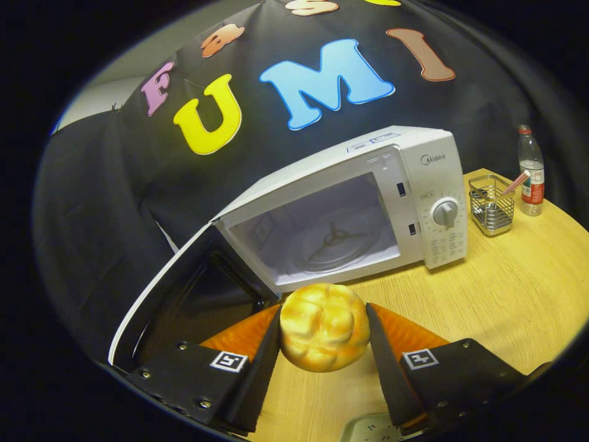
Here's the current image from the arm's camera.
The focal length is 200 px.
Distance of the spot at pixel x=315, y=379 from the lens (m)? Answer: Somewhere near 0.196m.
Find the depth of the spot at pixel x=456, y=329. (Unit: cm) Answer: Roughly 15.7cm.
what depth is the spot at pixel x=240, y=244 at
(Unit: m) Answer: Its depth is about 0.311m.
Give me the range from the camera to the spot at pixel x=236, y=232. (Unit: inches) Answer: It's 12.1in away.
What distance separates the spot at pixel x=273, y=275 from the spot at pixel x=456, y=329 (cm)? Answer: Approximately 32.1cm.
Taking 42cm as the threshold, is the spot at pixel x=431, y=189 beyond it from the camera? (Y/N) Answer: N
